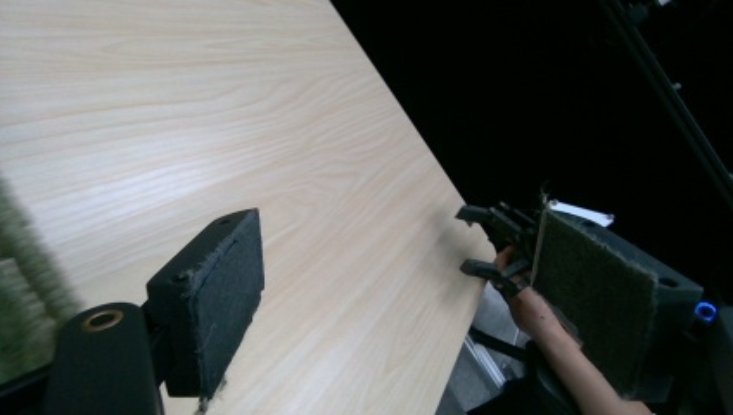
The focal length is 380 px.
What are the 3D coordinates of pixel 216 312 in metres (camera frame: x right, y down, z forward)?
(-0.028, 0.020, 0.071)

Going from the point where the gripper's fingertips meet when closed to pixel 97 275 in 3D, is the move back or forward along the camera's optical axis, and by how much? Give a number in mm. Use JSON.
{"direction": "forward", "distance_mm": 106}

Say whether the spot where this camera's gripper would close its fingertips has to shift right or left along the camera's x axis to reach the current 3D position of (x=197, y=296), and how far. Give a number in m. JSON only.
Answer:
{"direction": "left", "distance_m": 0.038}

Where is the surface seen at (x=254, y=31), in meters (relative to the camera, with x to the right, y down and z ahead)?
(-0.130, -0.204, 0.434)

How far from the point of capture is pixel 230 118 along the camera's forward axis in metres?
0.35

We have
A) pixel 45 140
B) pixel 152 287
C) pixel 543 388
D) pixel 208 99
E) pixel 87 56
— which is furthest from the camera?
pixel 543 388

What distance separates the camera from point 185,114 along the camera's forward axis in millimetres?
311

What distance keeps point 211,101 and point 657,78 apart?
3.503 feet

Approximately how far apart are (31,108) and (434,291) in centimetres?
40.1

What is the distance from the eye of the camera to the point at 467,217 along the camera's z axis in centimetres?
50.7

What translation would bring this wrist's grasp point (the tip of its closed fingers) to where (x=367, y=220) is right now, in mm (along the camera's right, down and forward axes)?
(-9, 7, 311)

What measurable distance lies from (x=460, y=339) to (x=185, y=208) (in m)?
0.34

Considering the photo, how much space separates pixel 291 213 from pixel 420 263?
0.615 feet

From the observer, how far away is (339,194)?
41.2cm

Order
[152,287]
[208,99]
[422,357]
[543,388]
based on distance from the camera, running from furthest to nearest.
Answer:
[543,388] > [422,357] > [208,99] > [152,287]

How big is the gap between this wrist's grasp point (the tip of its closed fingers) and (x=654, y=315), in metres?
0.06

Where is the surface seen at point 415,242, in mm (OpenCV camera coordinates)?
(62, 44, 473)

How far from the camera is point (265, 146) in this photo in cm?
36.4

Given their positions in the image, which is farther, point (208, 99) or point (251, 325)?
point (208, 99)

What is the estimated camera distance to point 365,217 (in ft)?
1.40

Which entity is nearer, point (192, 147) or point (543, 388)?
point (192, 147)

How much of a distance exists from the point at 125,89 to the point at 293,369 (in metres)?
0.25

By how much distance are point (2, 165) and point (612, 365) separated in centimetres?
29.4

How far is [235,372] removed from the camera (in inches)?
9.88

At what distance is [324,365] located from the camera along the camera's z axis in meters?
0.30

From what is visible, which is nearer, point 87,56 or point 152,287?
point 152,287

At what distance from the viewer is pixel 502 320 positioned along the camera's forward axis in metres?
1.76
